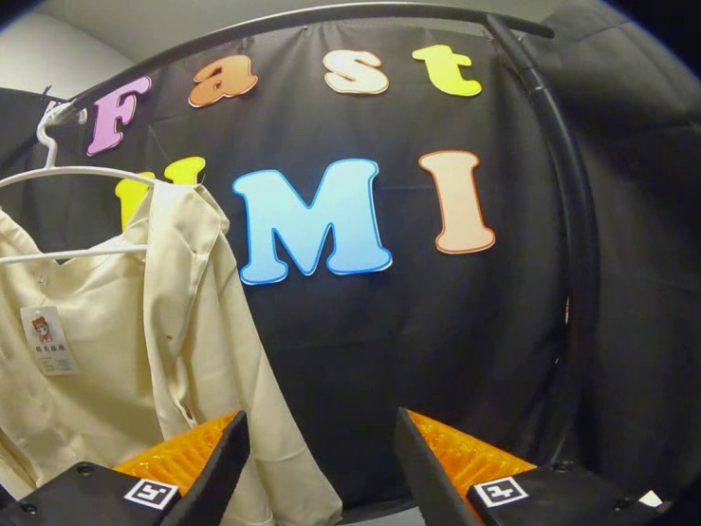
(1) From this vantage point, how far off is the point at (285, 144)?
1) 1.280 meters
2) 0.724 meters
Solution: 2) 0.724 meters
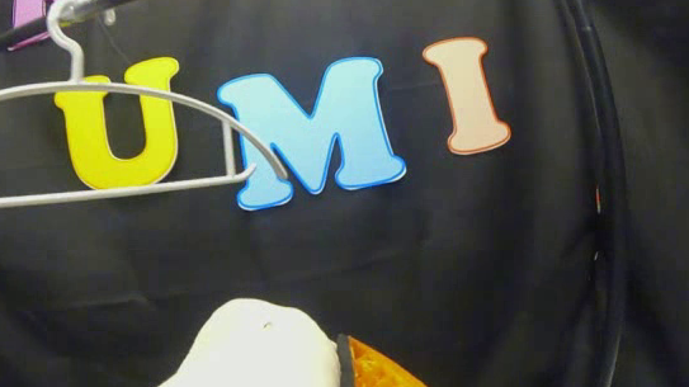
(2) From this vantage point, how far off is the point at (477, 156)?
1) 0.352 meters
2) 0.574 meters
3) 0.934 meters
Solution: 3) 0.934 meters
